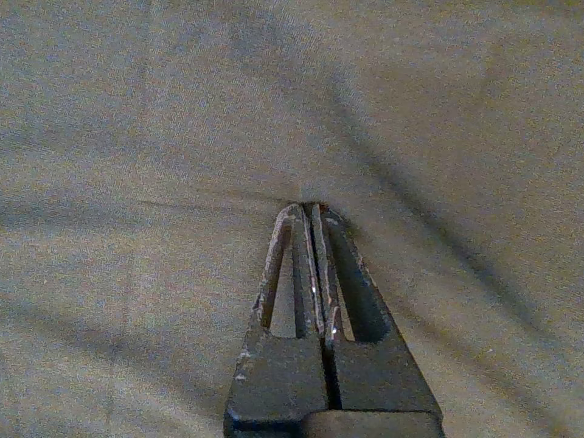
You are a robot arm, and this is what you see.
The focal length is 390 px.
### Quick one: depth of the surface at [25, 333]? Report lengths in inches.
5.6 inches

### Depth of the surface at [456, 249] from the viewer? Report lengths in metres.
0.131 metres

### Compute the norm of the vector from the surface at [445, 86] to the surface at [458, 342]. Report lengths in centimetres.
8.4 centimetres

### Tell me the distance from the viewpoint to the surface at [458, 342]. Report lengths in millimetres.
133 millimetres

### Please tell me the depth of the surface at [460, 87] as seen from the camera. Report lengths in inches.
4.9 inches

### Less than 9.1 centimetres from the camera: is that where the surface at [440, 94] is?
no

